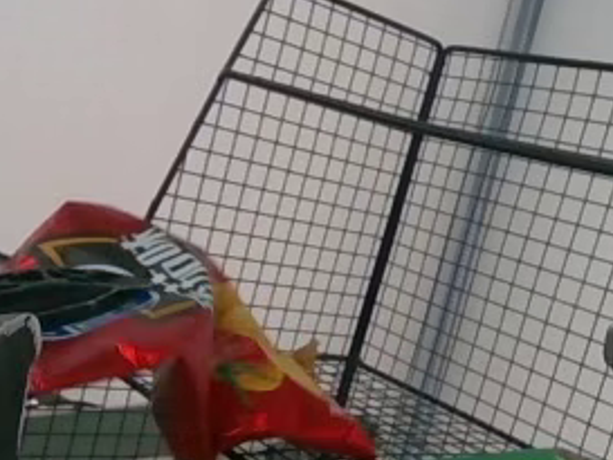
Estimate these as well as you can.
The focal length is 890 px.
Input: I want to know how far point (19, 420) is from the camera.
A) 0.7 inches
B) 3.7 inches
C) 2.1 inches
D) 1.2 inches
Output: B) 3.7 inches
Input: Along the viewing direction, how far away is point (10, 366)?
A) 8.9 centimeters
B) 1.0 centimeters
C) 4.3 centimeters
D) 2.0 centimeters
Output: A) 8.9 centimeters
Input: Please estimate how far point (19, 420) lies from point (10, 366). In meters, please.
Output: 0.009 meters.
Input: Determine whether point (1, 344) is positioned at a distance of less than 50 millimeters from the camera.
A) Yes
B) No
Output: B) No
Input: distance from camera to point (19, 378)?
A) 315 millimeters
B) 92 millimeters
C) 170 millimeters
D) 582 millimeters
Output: B) 92 millimeters
